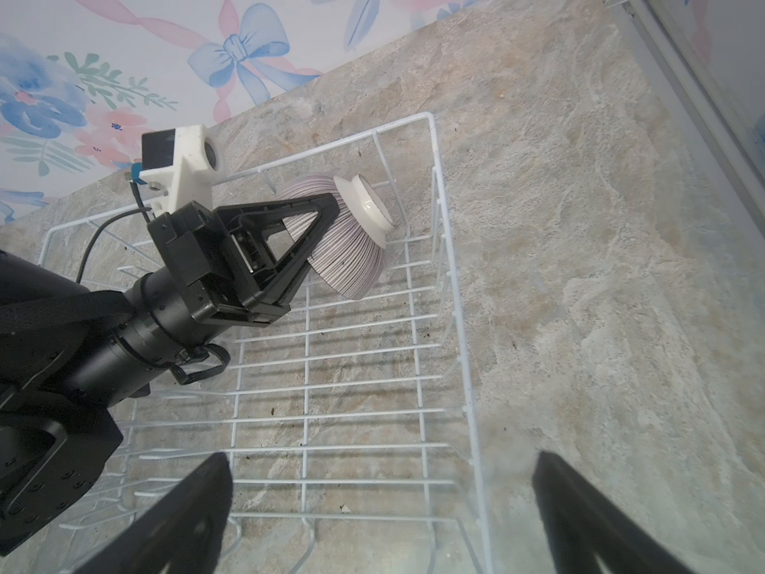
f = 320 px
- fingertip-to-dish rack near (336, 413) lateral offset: 0.043m to the left
